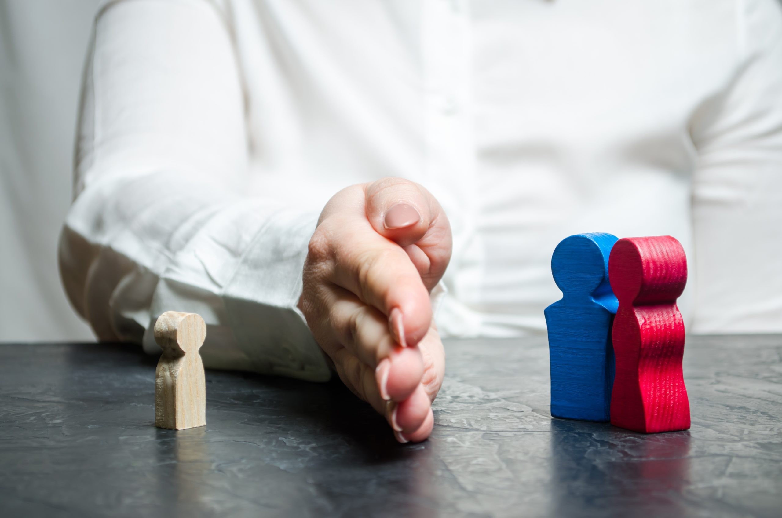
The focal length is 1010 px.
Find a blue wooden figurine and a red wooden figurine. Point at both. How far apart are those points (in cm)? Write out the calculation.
Blue wooden figurine: pixel (582, 329), depth ~ 34.8 cm
Red wooden figurine: pixel (649, 334), depth ~ 32.9 cm
Offset in the image plane ~ 1.8 cm
Depth offset = 34.8 - 32.9 = 1.9 cm
Straight-line distance = sqrt(offset in the image plane**2 + depth offset**2) = sqrt(1.8**2 + 1.9**2) = 2.6 cm
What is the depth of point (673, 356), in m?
0.338
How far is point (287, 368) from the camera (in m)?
0.430
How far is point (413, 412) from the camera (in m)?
0.299
